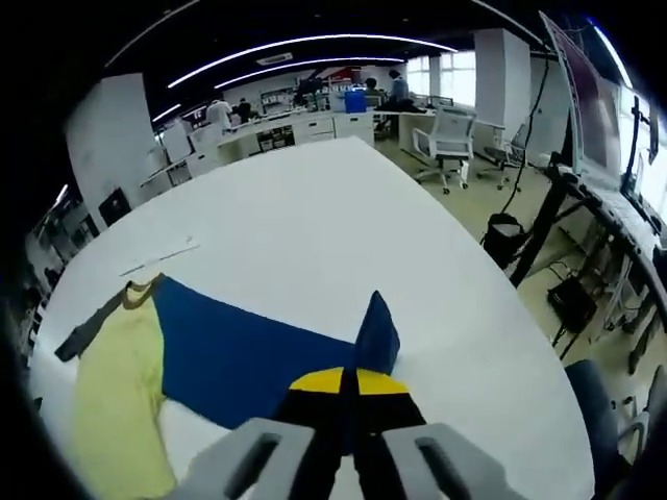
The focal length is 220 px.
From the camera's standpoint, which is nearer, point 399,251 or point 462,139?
point 399,251

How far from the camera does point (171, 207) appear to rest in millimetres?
565

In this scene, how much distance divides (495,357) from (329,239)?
26.5 cm

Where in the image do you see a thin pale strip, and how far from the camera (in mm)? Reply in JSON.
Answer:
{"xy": [158, 254], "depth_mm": 363}

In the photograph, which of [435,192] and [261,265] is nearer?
[261,265]

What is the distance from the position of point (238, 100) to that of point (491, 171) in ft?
19.909

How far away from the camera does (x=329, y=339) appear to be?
20.6 cm

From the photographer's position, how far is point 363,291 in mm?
247

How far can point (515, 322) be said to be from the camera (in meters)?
0.187

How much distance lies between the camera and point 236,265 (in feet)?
0.994

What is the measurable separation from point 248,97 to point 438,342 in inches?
260.13

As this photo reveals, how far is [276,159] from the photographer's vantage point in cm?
69.4

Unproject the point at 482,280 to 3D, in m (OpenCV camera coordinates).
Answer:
(0.170, 0.016, 0.235)

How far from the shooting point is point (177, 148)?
5.020 feet

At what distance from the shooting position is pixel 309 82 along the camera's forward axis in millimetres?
4025

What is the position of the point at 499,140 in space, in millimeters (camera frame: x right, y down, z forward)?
(2325, -1914, 2270)

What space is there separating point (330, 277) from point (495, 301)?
0.664 feet

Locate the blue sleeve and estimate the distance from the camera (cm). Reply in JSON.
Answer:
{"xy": [245, 339], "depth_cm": 21.0}
